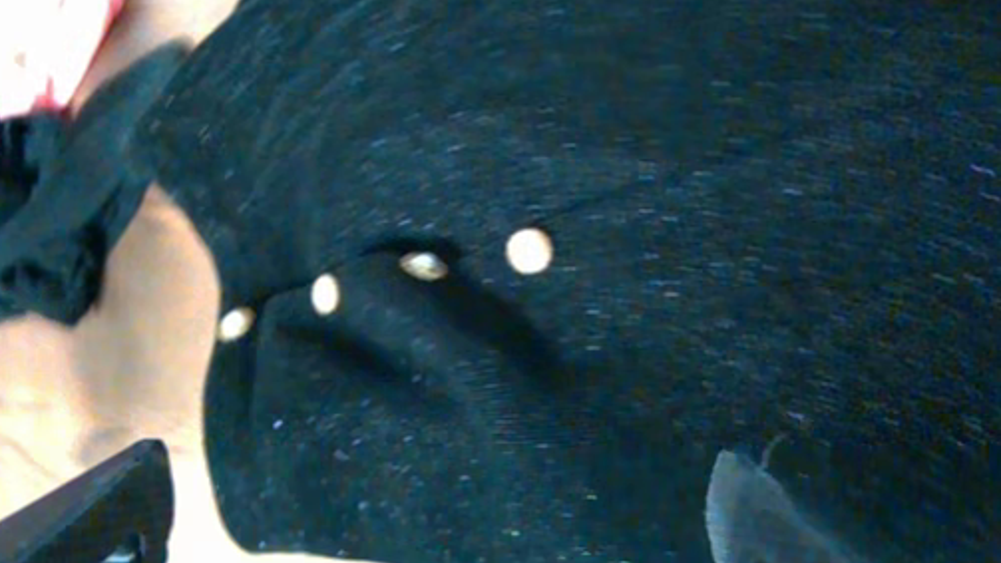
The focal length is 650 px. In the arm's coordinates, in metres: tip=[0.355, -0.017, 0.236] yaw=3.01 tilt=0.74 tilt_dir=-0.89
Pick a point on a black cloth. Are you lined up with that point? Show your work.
Black cloth: pixel (751, 92)
Spot straight below the gripper: (730, 363)
Offset right in the picture: about 0.010 m
Offset up in the picture: about 0.122 m
Picture right, in the arm's axes = (cos(yaw), sin(yaw)) = (cos(3.01), sin(3.01)) = (-0.991, 0.131)
Picture up, in the arm's axes = (-sin(yaw), cos(yaw)) = (-0.131, -0.991)
Move = offset right * picture right + offset up * picture up = 0.010 * (-0.991, 0.131) + 0.122 * (-0.131, -0.991) = (-0.026, -0.120) m
Target = tip + move = (0.355, -0.017) + (-0.026, -0.120) = (0.329, -0.137) m
Distance to move = sqrt((-0.026)^2 + (-0.120)^2) = 0.123 m
Lined up (within 0.02 m)? 0.123 >= 0.02, so no
